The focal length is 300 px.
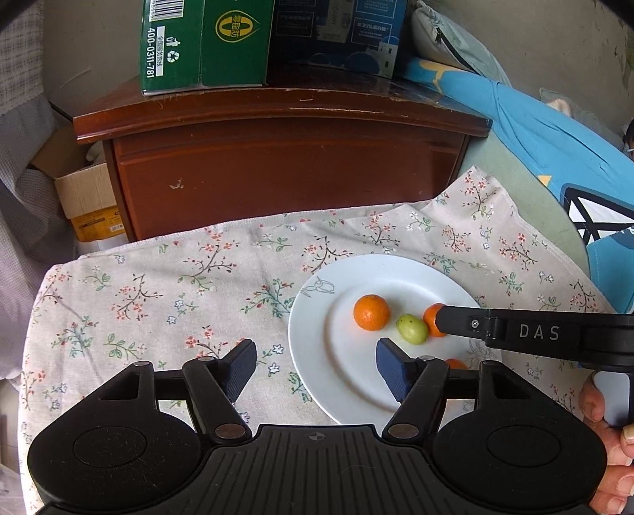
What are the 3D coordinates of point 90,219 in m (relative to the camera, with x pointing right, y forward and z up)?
(-0.371, 0.371, 0.088)

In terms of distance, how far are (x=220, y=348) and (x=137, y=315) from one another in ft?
0.301

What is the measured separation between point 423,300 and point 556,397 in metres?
0.195

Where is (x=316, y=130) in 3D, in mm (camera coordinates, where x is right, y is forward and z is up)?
(-1, 280, 148)

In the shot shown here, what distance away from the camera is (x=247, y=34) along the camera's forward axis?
180 millimetres

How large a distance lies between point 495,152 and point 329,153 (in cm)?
23.7

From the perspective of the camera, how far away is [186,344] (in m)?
0.231

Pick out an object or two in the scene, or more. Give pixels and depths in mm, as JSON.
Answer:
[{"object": "dark blue carton", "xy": [337, 31], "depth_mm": 375}, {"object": "green carton", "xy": [197, 43], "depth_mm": 173}, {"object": "cardboard box", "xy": [89, 197], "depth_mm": 336}, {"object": "floral cloth", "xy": [178, 285], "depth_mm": 268}, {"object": "dark wooden nightstand", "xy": [277, 166], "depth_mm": 300}, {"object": "white plate", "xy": [317, 295], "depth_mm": 269}]

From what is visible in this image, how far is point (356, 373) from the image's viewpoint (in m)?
0.226

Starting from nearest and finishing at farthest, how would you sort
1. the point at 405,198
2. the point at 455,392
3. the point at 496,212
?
the point at 455,392 < the point at 496,212 < the point at 405,198

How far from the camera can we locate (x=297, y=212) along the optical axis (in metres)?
0.352

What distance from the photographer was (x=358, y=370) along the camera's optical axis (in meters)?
0.229

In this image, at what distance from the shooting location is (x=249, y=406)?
0.203 meters

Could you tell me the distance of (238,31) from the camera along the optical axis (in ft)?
0.578

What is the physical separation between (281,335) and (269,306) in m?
0.033

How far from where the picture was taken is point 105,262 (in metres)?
0.268

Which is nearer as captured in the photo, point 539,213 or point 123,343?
point 123,343

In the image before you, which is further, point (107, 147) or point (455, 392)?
point (107, 147)
